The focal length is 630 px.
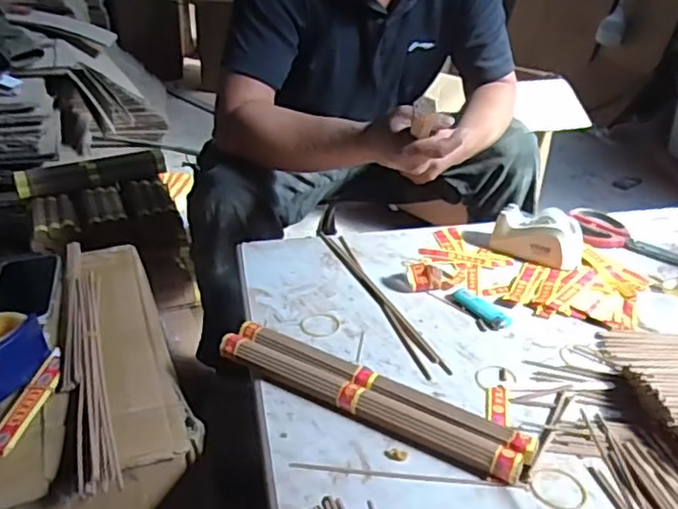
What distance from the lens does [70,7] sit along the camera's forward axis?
2145 millimetres

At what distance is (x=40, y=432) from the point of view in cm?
61.4

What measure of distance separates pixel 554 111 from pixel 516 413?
1.262 meters

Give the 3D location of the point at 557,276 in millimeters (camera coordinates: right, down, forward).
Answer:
(280, 28, 809)

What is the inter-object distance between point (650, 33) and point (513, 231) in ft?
6.524

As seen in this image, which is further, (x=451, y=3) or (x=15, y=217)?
(x=15, y=217)

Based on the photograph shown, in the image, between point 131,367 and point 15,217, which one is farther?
point 15,217

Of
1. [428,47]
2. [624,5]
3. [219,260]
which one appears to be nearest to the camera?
[219,260]

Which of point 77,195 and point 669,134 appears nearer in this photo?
point 77,195

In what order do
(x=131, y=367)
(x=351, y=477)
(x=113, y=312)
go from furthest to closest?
1. (x=113, y=312)
2. (x=131, y=367)
3. (x=351, y=477)

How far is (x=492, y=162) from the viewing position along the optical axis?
113.2 cm

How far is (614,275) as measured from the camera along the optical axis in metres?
0.805

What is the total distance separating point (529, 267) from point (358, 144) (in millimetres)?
278

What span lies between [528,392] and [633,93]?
217.9 cm

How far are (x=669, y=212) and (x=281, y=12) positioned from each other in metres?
0.674

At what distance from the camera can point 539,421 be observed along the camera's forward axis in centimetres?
59.5

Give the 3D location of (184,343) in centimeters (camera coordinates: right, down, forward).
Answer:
(-31.3, 18.0, 127.4)

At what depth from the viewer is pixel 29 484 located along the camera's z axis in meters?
0.573

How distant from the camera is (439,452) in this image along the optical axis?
21.90 inches

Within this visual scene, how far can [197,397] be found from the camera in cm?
103.6

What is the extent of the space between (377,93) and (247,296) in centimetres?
49.6

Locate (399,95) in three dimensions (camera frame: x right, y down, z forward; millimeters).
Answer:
(109, -286, 1127)

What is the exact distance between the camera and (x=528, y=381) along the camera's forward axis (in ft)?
2.120
